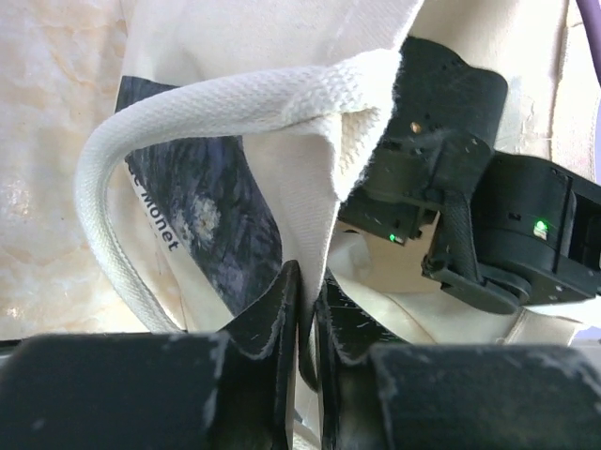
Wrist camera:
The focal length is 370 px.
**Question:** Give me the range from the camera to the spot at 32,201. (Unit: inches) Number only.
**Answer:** 10

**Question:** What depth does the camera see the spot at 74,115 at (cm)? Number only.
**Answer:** 27

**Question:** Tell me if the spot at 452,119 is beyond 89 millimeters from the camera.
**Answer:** Yes

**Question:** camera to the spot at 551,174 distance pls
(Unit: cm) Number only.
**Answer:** 19

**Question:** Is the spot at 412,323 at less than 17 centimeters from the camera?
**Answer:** No

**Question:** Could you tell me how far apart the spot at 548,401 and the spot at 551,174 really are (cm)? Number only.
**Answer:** 19

